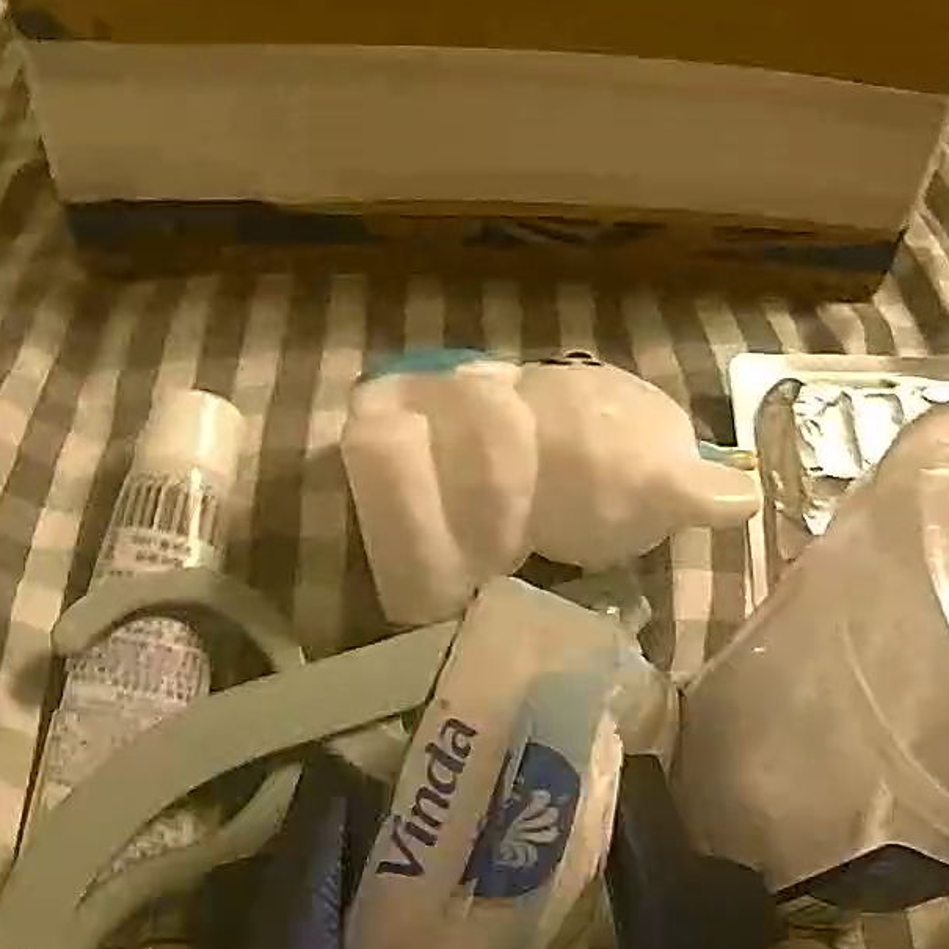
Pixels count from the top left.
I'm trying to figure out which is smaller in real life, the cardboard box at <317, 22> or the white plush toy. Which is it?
The white plush toy.
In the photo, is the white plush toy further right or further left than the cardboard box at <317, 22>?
Right.
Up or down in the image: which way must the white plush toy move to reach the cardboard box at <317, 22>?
Up.
